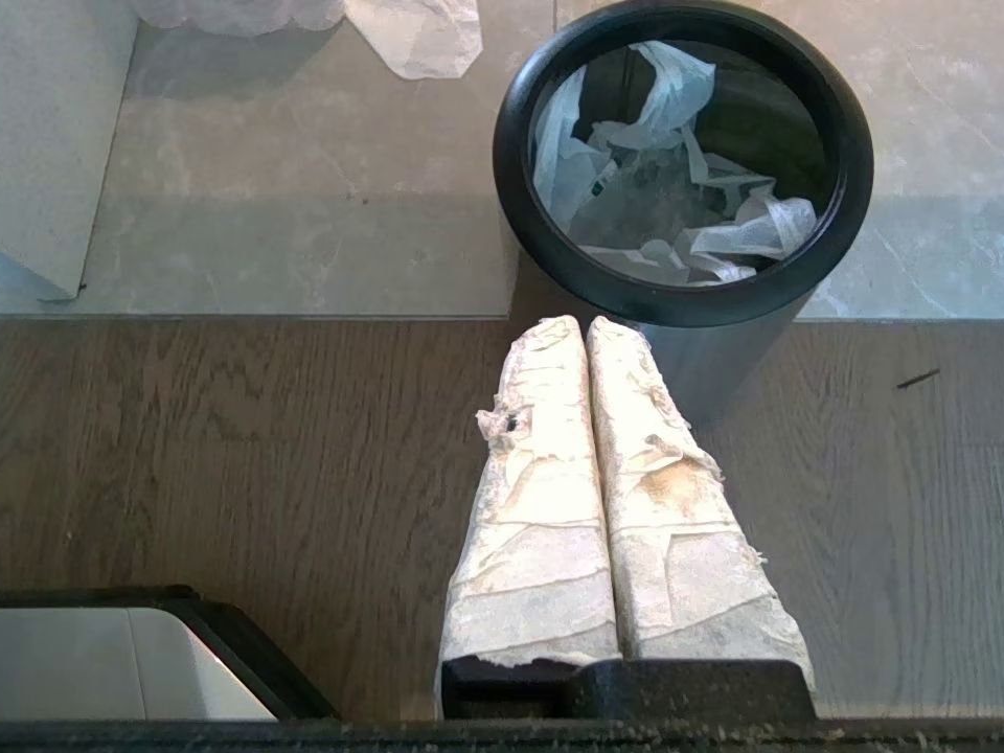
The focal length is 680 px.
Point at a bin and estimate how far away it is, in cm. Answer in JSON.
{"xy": [784, 127], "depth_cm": 42.9}
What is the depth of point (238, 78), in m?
0.83
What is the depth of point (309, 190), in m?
0.78
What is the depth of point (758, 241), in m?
0.40
